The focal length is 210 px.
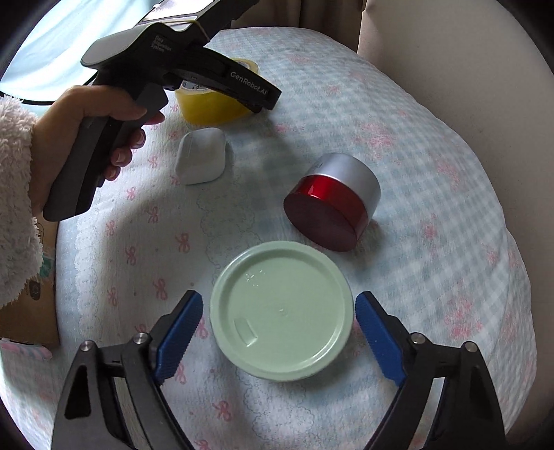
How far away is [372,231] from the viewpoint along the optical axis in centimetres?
14.9

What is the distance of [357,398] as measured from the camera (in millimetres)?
102

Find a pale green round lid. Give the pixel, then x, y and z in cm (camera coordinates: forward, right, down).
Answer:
(282,312), at (9.7, 0.3, 3.6)

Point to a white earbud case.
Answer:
(201,156)

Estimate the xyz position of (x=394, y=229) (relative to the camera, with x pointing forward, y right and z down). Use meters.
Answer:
(0.150, 0.093, -0.006)

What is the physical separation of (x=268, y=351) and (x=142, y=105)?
0.171m

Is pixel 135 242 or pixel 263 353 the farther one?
pixel 135 242

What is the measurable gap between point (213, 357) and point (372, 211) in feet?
0.453

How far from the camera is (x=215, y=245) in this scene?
0.480ft

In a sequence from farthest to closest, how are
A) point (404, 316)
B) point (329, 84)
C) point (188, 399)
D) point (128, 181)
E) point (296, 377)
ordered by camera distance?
point (329, 84), point (128, 181), point (404, 316), point (188, 399), point (296, 377)

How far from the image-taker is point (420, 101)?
0.369m

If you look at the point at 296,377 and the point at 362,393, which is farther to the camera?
the point at 362,393

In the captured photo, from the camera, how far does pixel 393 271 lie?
13.8 cm

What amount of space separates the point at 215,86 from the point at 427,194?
20.4cm

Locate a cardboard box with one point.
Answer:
(31,312)

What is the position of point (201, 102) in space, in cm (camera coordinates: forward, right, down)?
(16.9, -7.4, -13.3)

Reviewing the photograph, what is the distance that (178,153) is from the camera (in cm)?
15.6

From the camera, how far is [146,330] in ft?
0.395

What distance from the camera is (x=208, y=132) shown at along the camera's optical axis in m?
0.167

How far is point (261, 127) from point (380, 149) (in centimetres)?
12.0
